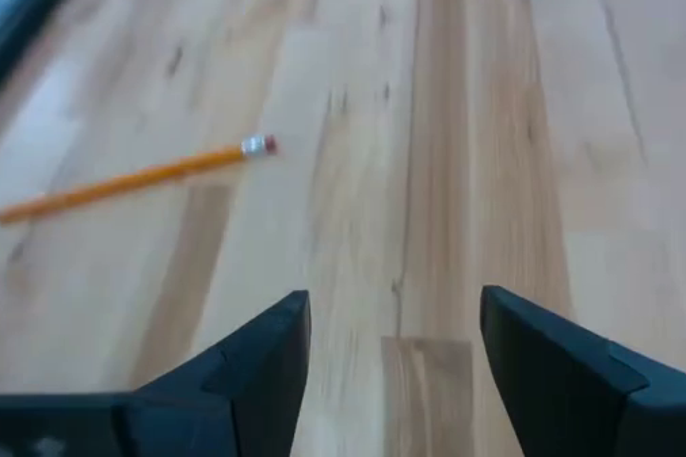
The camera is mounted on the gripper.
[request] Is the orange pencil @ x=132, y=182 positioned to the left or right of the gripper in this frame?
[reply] left
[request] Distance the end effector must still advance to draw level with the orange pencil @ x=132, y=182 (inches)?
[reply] 6.4 in
